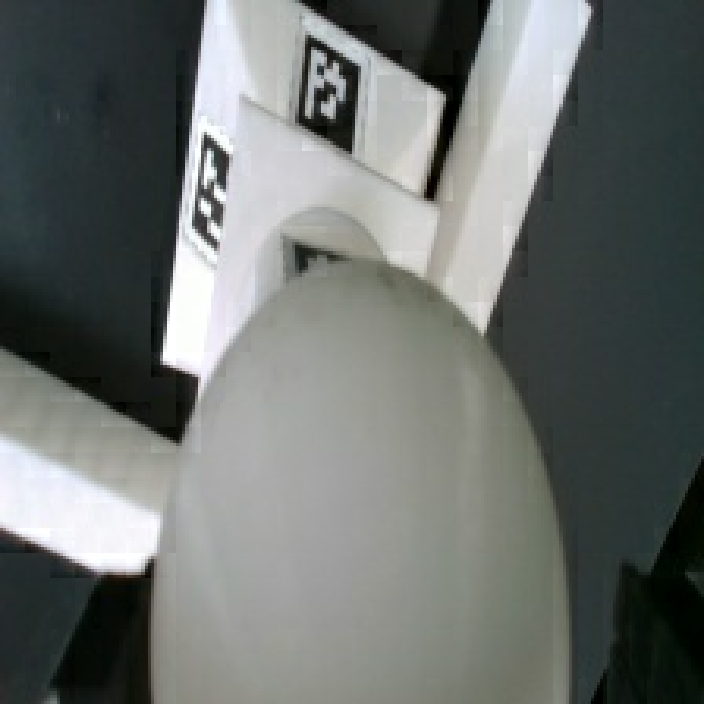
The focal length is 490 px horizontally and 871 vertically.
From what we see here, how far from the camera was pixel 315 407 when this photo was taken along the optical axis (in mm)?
73

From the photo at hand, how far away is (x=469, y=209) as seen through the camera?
0.573 ft

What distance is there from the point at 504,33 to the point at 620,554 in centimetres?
18.0

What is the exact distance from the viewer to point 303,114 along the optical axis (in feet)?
0.57

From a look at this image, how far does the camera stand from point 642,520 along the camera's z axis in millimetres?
263

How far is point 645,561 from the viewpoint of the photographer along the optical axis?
0.885ft

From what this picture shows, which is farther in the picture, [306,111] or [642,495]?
[642,495]

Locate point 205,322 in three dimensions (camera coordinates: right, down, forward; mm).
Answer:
(-58, -5, 189)

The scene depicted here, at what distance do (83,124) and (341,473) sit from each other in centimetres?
15.3

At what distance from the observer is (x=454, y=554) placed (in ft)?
0.23

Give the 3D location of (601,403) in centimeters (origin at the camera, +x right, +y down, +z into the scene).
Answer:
(11.9, 1.6, 24.2)

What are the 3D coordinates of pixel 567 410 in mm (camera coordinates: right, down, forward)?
(101, 17, 239)

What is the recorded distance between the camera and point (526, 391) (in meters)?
0.23

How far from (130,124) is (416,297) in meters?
0.14

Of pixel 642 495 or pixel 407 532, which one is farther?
pixel 642 495

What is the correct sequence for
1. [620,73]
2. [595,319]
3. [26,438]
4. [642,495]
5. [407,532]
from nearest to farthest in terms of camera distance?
[407,532]
[26,438]
[620,73]
[595,319]
[642,495]

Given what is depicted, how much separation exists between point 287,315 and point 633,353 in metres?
0.21

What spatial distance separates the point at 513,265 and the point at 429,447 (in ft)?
0.52

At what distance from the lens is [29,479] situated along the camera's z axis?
0.17 meters

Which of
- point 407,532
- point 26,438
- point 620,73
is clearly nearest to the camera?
point 407,532

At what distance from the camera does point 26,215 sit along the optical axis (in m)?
0.18

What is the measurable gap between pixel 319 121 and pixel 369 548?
0.12 m

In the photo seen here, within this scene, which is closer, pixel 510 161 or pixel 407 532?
pixel 407 532
